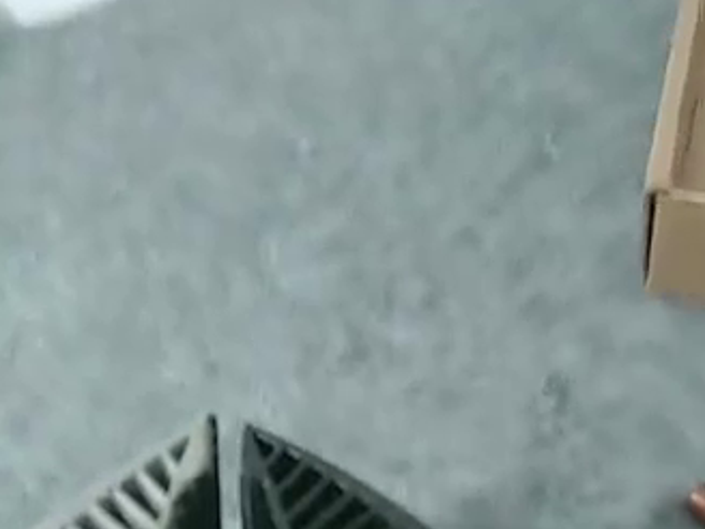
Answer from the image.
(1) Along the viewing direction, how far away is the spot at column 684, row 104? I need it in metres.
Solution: 0.268 meters
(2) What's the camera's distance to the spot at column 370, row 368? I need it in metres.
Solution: 0.273 meters
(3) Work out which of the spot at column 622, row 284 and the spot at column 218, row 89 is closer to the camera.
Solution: the spot at column 622, row 284
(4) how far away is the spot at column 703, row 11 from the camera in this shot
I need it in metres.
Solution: 0.305 meters
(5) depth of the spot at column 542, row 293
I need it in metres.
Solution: 0.279 meters
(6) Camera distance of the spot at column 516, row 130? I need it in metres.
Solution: 0.320 meters
